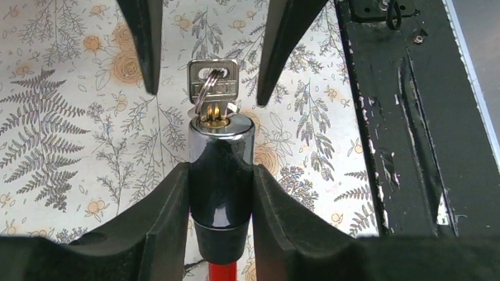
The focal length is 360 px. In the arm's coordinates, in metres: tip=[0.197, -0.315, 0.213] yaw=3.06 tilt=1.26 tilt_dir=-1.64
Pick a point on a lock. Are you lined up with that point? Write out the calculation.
Lock: pixel (221, 129)
Where the gripper would land if it went straight down: (222, 169)
Gap right in the image ≈ 0.001 m
Gap up in the image ≈ 0.006 m
Image right, in the arm's axes = (cos(yaw), sin(yaw)) = (cos(3.06), sin(3.06)) = (-0.997, 0.082)
Image up, in the arm's axes = (-sin(yaw), cos(yaw)) = (-0.082, -0.997)
Move = gap right × image right + gap up × image up = 0.001 × (-0.997, 0.082) + 0.006 × (-0.082, -0.997) = (-0.001, -0.006) m
New position = tip + move = (0.197, -0.315) + (-0.001, -0.006) = (0.196, -0.321) m
Distance to move = √((-0.001)² + (-0.006)²) = 0.006 m
Lined up (within 0.02 m)? 0.006 < 0.02, so yes
